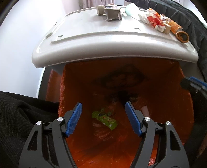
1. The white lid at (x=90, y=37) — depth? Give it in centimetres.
16.1 cm
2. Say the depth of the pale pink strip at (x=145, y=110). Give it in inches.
15.1 in
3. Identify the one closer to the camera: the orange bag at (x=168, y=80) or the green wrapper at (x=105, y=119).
The orange bag
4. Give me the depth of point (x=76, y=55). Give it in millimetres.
143 mm
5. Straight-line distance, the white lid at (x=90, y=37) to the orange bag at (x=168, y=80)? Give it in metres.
0.301 m
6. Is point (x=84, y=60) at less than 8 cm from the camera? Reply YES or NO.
NO
